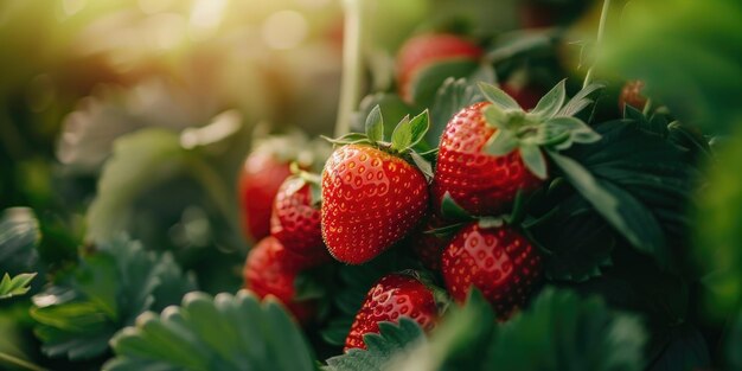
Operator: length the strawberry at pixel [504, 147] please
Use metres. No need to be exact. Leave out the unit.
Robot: 0.06
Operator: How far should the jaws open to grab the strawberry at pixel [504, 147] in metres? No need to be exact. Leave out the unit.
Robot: 0.03
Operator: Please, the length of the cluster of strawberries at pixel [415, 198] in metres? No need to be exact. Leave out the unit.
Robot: 0.11
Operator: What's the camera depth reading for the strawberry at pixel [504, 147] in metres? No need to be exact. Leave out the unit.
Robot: 0.31
